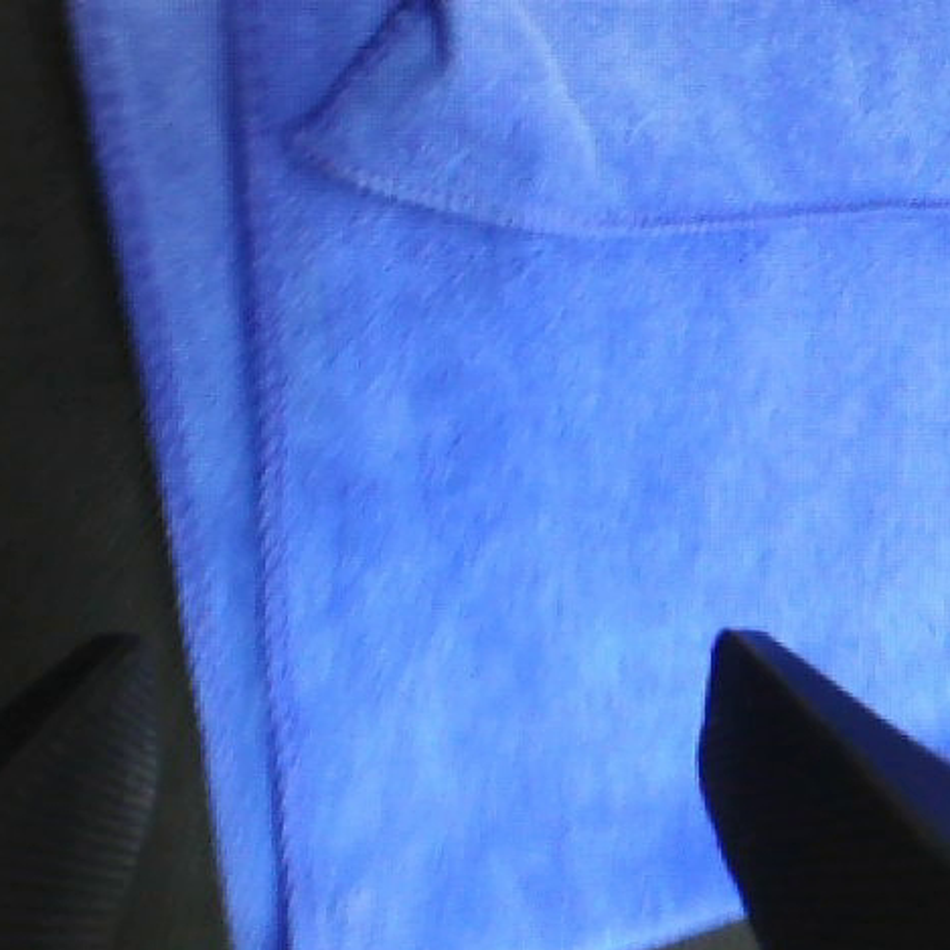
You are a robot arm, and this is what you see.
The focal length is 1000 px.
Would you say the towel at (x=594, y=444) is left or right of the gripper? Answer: right
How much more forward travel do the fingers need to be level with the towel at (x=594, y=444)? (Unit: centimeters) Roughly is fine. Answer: 9
